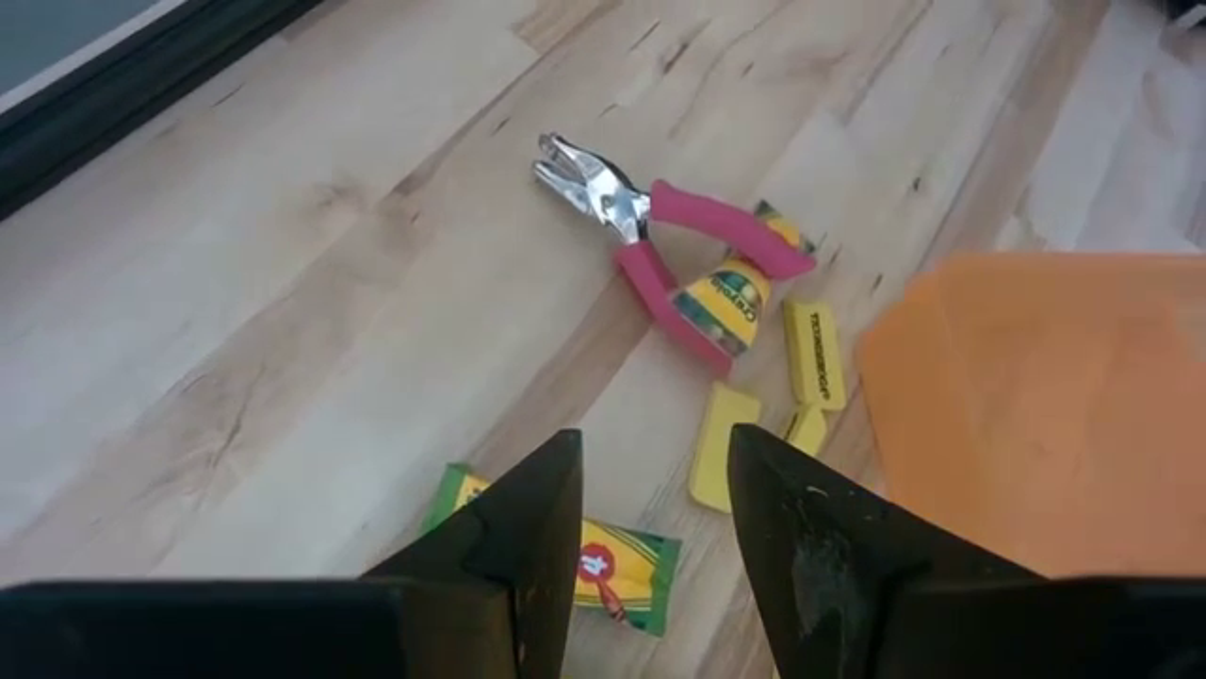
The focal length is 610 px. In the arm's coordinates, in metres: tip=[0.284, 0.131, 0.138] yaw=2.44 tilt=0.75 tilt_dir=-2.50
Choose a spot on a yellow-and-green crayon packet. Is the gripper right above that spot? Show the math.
Yellow-and-green crayon packet: at (630, 557)
Where the gripper would land: (558, 528)
Error right in the picture: about 0.025 m
Error up in the picture: about -0.011 m
Picture right, in the arm's axes = (cos(yaw), sin(yaw)) = (cos(2.44), sin(2.44)) = (-0.764, 0.645)
Picture up, in the arm's axes = (-sin(yaw), cos(yaw)) = (-0.645, -0.764)
Move = error right * picture right + error up * picture up = 0.025 * (-0.764, 0.645) + (-0.011) * (-0.645, -0.764) = (-0.012, 0.025) m
Target = tip + move = (0.284, 0.131) + (-0.012, 0.025) = (0.272, 0.156) m
Length of the move = sqrt((-0.012)^2 + 0.025^2) = 0.028 m
Lined up (within 0.02 m)? 0.028 >= 0.02, so no
